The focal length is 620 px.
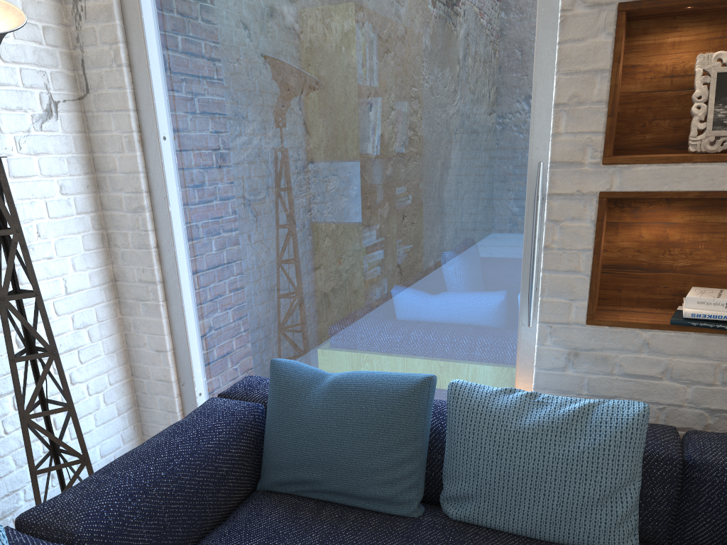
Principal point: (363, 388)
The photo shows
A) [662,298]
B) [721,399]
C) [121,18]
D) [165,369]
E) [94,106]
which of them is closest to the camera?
[721,399]

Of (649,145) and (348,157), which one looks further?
(348,157)

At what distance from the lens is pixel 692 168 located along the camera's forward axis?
1571 mm

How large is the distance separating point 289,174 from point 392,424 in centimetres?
112

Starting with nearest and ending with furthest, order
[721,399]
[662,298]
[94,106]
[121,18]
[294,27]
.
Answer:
[721,399] → [662,298] → [294,27] → [121,18] → [94,106]

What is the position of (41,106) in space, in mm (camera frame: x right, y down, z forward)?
(-1177, -1028, 2263)

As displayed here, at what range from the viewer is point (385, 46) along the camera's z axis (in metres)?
2.01

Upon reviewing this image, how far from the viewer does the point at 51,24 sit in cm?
226

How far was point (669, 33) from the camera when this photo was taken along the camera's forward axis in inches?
64.3

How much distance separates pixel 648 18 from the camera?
163cm

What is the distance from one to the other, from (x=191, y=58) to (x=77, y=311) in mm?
1074

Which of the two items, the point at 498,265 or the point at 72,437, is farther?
the point at 72,437

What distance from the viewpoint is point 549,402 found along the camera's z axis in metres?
1.62

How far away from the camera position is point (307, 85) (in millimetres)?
2151

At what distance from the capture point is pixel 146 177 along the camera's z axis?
2.46 meters

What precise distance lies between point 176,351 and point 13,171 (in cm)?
91

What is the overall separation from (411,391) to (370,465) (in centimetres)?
24

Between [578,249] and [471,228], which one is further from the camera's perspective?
[471,228]

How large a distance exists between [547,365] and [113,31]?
1957 mm

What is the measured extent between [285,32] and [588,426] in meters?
1.66

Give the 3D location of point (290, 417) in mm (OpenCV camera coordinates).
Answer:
(-218, 88, 1837)

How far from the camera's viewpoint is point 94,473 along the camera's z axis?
1588 mm

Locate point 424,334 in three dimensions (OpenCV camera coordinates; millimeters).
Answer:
(226, -199, 2308)
